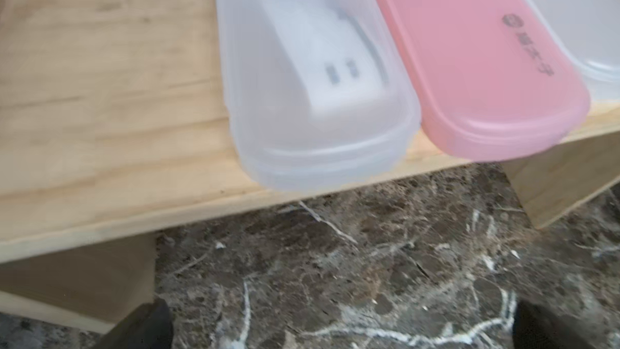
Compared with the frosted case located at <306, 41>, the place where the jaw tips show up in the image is lower.
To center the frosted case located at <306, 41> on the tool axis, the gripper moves 1.8 centimeters left and 5.2 centimeters up.
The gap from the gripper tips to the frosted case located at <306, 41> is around 9.9 centimeters.
